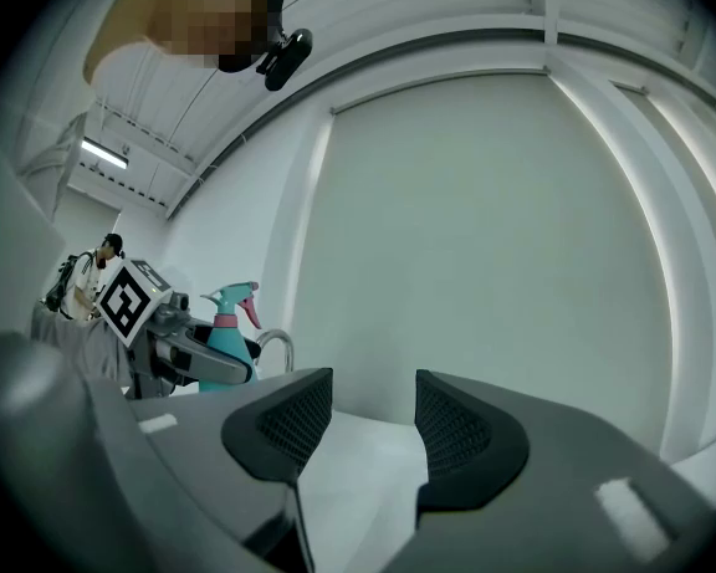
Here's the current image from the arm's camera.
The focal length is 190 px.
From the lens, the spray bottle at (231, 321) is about 21.7 centimetres away.
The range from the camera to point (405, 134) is 74.5 centimetres.
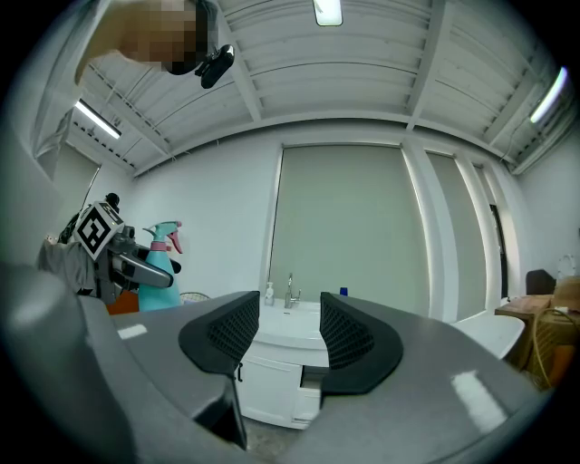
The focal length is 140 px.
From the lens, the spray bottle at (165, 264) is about 19.7 centimetres away.
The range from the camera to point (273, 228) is 130.3 centimetres.
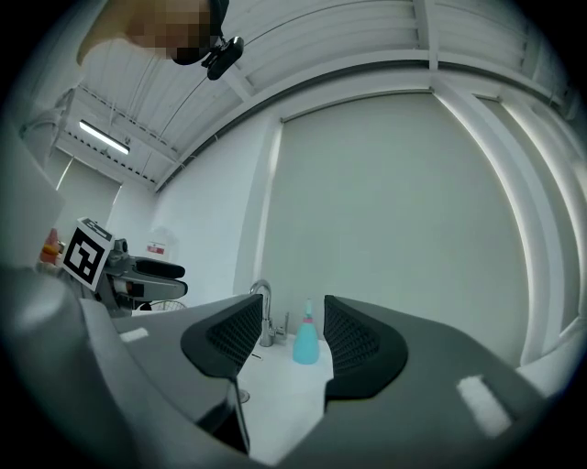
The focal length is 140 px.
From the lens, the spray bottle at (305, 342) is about 35.5 centimetres away.
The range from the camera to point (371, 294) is 51.8 centimetres.
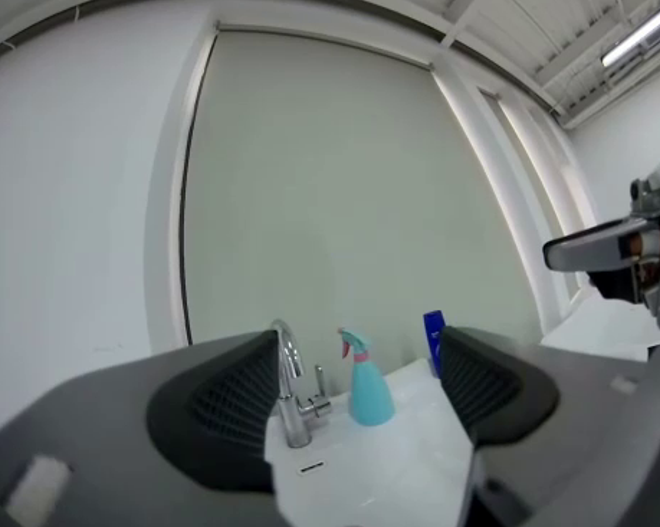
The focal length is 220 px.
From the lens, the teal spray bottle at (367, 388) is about 40.8 centimetres away.
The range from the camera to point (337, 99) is 79.7 centimetres.
